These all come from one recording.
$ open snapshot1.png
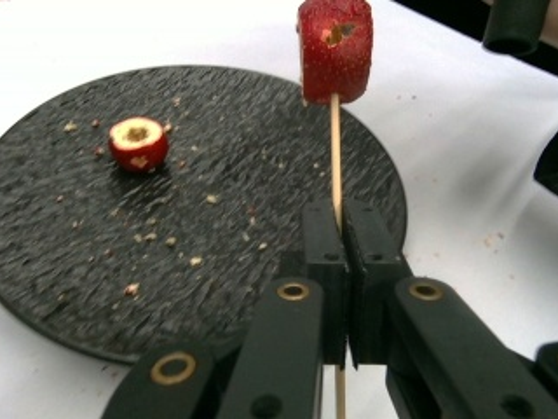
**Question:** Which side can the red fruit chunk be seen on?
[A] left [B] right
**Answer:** A

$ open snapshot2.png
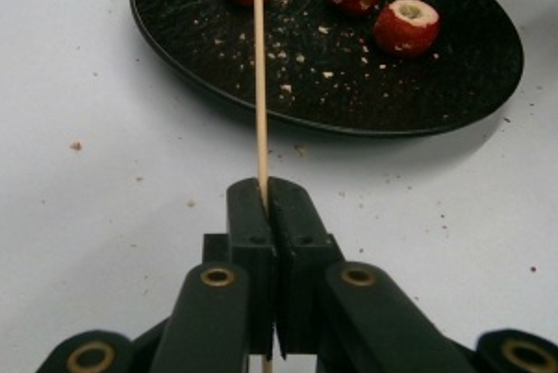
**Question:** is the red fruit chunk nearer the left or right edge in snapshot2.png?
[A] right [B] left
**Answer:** A

